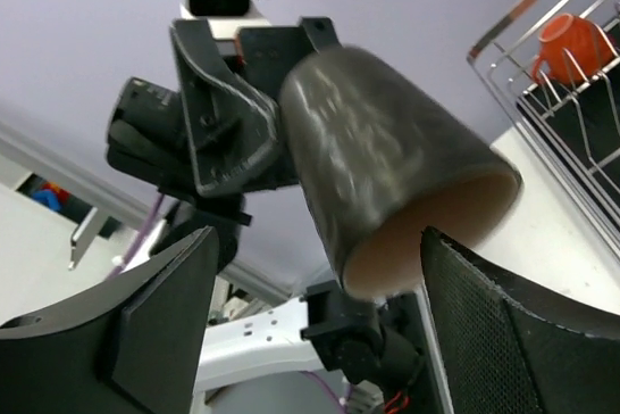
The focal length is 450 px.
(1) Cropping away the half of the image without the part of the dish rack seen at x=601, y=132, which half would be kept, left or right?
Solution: right
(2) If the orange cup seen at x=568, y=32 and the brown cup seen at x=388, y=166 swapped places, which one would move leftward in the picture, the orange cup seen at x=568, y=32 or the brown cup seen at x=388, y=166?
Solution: the orange cup
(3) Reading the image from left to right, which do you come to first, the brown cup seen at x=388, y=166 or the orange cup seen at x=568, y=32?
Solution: the brown cup
